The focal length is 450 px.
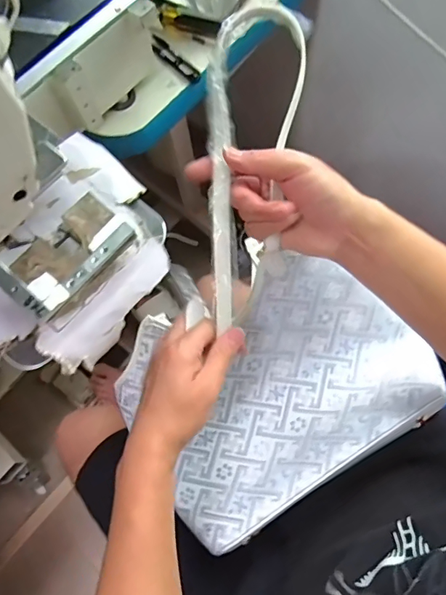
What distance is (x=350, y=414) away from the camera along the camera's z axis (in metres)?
0.465

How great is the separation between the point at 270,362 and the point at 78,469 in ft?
0.947

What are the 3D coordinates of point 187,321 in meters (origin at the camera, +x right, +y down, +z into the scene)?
(-0.034, 0.024, 0.441)

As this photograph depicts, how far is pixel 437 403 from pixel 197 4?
0.658 meters

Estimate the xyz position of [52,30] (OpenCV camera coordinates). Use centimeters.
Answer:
(-17.4, -27.2, 46.2)

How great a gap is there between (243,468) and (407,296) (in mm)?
248

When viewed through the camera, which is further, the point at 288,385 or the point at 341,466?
the point at 288,385

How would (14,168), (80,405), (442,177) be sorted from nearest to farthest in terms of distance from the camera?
(14,168) < (442,177) < (80,405)

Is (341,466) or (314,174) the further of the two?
(341,466)

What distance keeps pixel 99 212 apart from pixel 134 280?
62mm

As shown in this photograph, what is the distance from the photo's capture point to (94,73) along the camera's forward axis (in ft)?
1.581

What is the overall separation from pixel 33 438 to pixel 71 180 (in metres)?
0.890

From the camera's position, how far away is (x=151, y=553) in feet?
1.129

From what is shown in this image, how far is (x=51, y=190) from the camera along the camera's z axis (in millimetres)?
400

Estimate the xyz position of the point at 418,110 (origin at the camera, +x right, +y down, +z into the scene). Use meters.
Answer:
(0.332, -0.317, 0.767)

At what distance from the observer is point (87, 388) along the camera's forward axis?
1.142 meters

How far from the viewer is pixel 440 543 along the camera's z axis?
1.076 ft

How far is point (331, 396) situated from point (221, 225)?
23.1cm

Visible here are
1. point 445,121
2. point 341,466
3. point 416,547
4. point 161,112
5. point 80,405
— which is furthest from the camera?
point 80,405

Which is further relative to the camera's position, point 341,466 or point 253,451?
point 253,451

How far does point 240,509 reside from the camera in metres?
0.451

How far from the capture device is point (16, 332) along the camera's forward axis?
0.361m

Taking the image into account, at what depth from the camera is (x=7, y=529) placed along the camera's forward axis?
1.081 m
